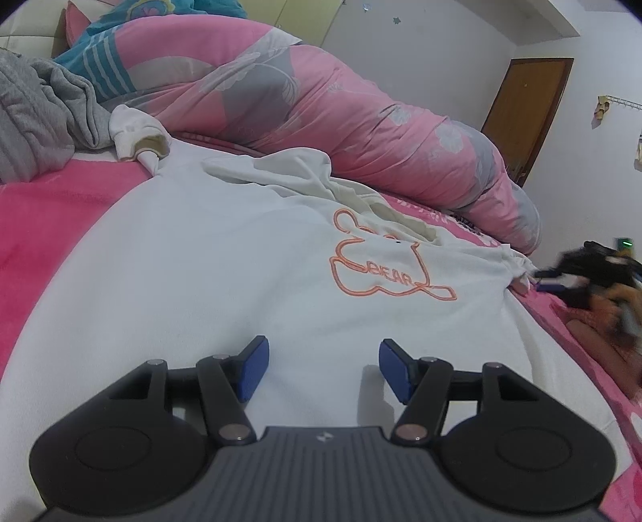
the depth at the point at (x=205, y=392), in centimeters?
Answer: Approx. 7.8cm.
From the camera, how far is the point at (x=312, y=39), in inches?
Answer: Approx. 62.5in.
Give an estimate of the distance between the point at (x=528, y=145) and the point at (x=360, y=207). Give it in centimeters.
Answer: Approx. 213.5cm.
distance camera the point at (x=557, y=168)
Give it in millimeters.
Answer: Approx. 1436mm.
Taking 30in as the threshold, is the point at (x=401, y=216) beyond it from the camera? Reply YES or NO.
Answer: NO.
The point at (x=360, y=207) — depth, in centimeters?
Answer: Approx. 41.0cm.
